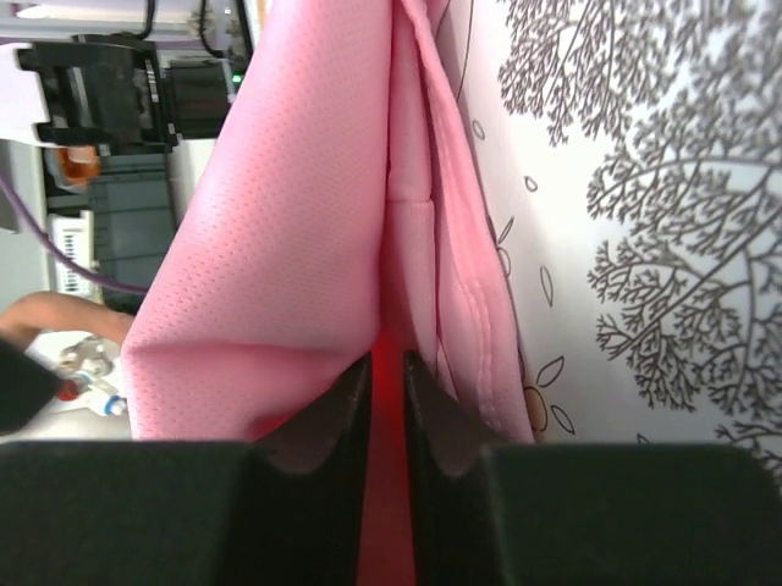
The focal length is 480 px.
the pink cloth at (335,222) horizontal side vs hand: left
viewer distance to the pink cloth: 10.2 cm
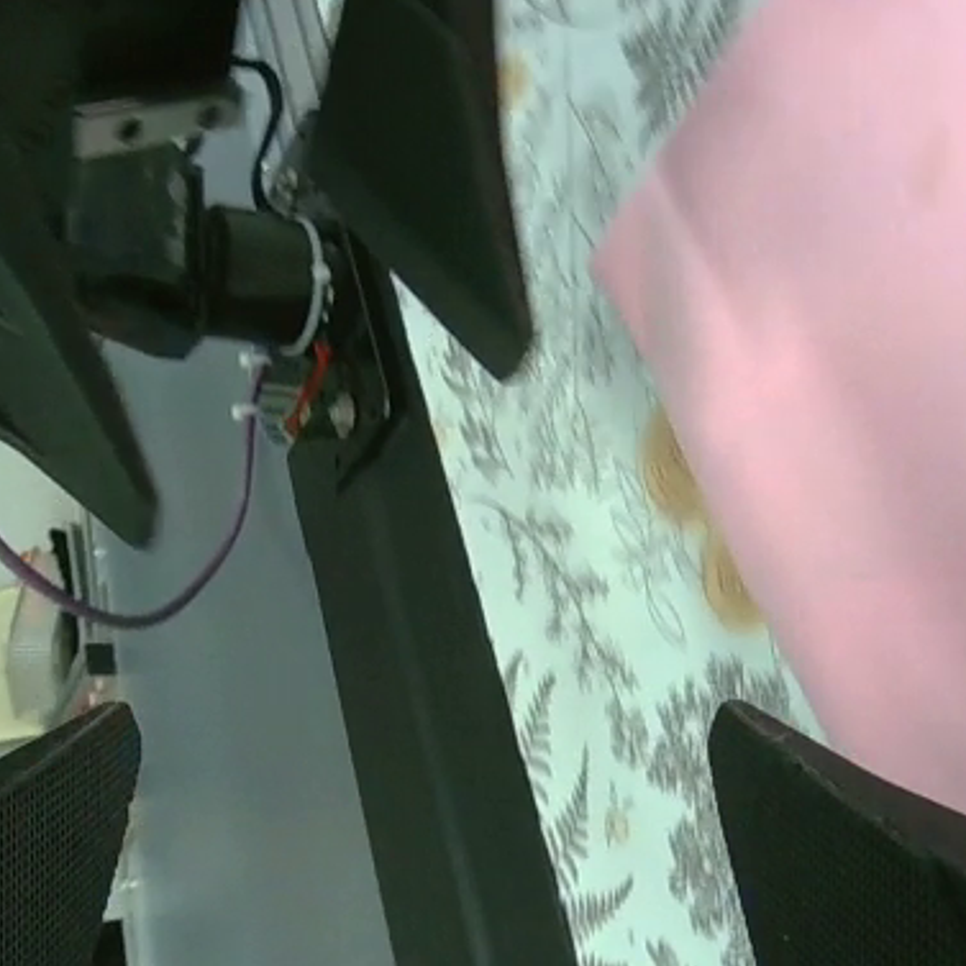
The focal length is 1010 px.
the pink cloth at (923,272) horizontal side vs hand: right
viewer distance to the pink cloth: 21.6 cm
